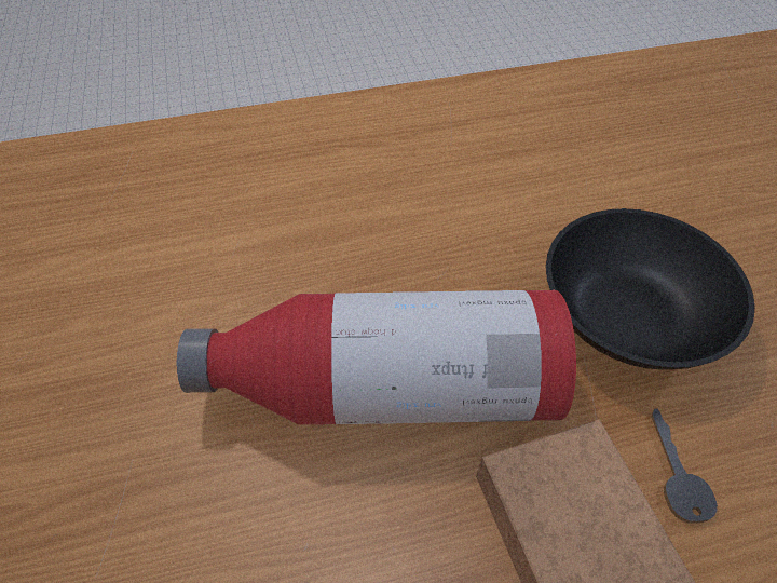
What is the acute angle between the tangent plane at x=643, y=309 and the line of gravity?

90°

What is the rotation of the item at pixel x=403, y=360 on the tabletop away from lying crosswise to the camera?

1°

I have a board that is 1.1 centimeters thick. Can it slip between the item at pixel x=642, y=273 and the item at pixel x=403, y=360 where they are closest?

no

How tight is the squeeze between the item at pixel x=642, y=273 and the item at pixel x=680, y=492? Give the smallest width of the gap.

2.0 centimeters

